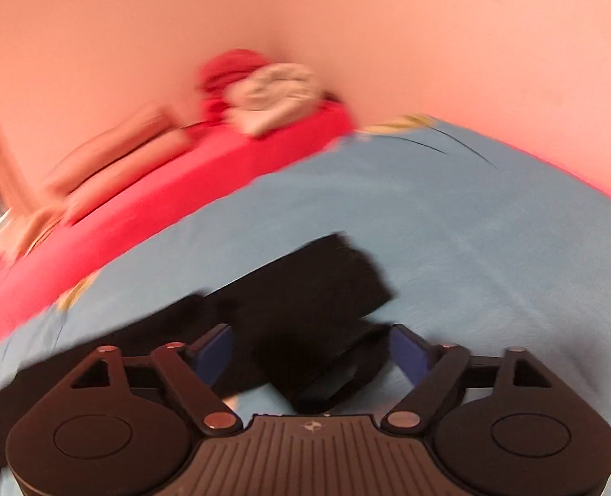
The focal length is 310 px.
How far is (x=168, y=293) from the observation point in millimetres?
321

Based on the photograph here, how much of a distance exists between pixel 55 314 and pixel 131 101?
47.73 inches

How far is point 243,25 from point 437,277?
1.511 metres

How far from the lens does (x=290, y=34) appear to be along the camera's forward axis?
1.029m

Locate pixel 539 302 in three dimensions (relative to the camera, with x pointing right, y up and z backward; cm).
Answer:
(16.5, -3.8, -17.2)

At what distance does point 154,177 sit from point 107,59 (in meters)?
0.829

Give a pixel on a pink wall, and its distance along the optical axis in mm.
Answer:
(346, 32), 712 mm

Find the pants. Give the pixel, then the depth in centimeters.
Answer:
(305, 300), 24.3 centimeters

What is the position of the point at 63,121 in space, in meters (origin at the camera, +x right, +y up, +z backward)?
(-1.184, 0.617, -1.085)

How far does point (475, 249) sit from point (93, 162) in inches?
41.29

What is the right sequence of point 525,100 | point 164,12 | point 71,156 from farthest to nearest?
point 164,12 > point 71,156 > point 525,100

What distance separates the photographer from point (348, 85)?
849mm

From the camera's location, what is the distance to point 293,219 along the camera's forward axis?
344 millimetres

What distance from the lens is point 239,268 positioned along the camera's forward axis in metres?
0.310

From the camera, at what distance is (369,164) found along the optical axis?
38.1 cm

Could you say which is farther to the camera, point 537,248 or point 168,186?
point 168,186

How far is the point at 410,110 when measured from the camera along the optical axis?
0.655 metres

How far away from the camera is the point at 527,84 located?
34.2 centimetres

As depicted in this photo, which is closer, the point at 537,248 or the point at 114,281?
the point at 537,248
